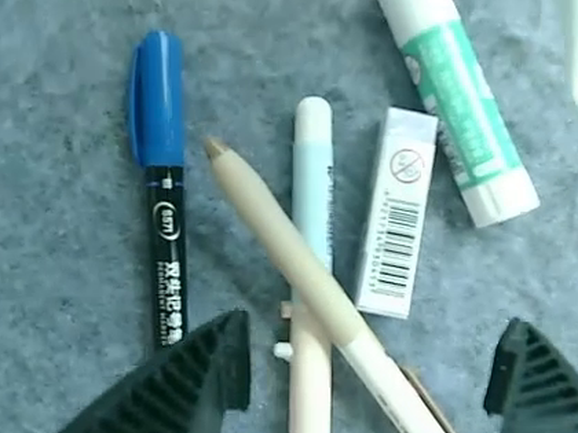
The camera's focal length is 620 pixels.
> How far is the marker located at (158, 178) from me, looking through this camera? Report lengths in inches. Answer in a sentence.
Seen from the camera, the marker located at (158, 178) lies at a depth of 7 inches.
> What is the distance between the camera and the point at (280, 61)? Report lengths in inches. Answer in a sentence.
The point at (280, 61) has a depth from the camera of 8 inches.
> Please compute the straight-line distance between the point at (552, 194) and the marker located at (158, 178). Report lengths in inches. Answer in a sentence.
The actual distance between the point at (552, 194) and the marker located at (158, 178) is close to 5 inches.
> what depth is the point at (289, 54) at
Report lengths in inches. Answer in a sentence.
In camera coordinates, the point at (289, 54) has a depth of 8 inches.
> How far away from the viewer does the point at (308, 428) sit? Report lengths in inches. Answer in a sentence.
The distance from the camera to the point at (308, 428) comes out to 7 inches.
